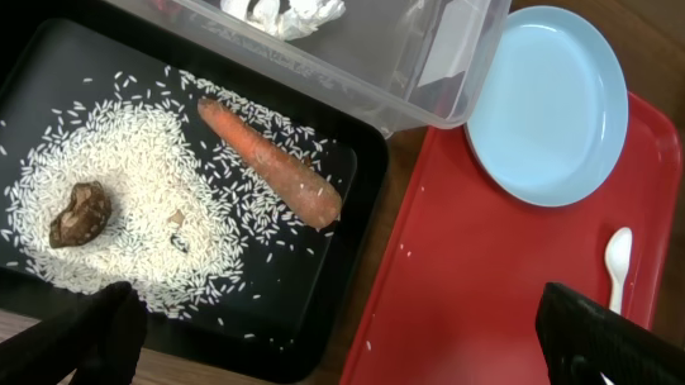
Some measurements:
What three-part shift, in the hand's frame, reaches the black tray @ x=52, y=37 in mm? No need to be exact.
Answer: Left by 198 millimetres / up by 24 millimetres / forward by 216 millimetres
